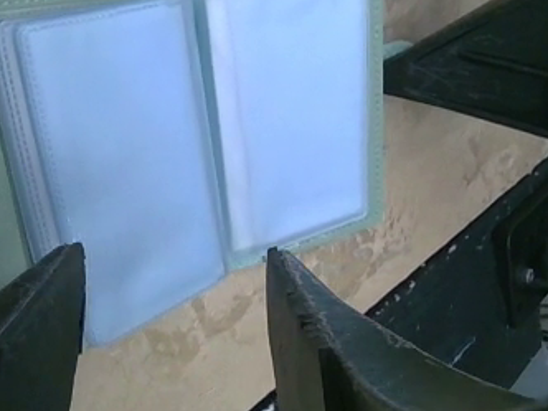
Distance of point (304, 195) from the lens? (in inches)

9.4 inches.

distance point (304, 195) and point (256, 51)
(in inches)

2.2 inches.

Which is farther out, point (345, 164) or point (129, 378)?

Point (345, 164).

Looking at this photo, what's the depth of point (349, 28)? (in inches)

9.3 inches.

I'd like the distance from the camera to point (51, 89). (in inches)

6.5 inches.

